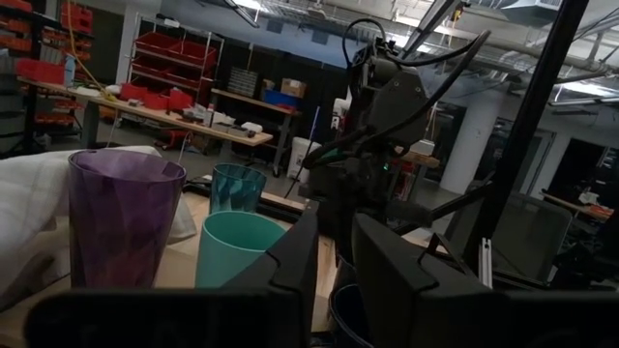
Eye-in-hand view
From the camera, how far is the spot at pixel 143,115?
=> ~211.6 cm
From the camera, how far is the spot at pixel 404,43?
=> ~399.9 cm
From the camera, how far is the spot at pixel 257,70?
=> ~379.1 cm
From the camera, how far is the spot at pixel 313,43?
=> ~439.7 cm
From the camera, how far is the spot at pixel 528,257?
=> ~147.8 cm
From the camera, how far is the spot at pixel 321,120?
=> ~377.2 cm
